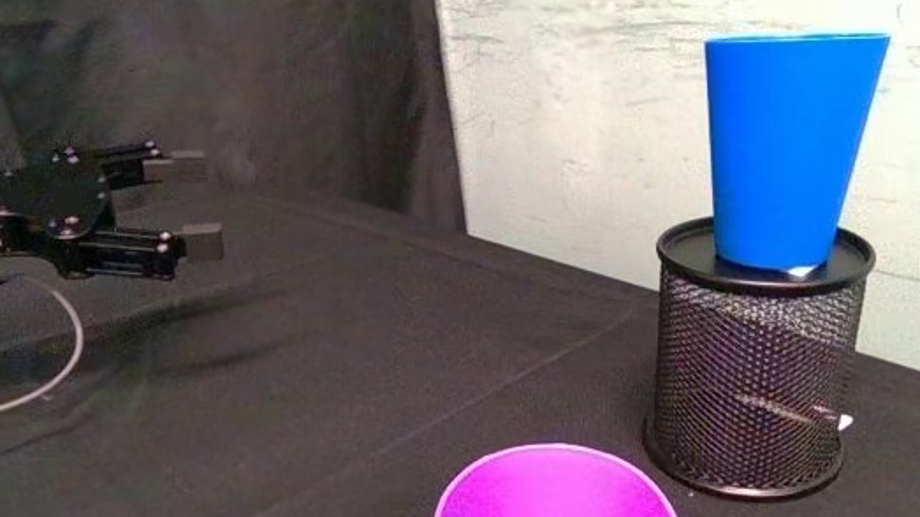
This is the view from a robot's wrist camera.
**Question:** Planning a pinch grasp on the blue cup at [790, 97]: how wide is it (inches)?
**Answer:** 2.0

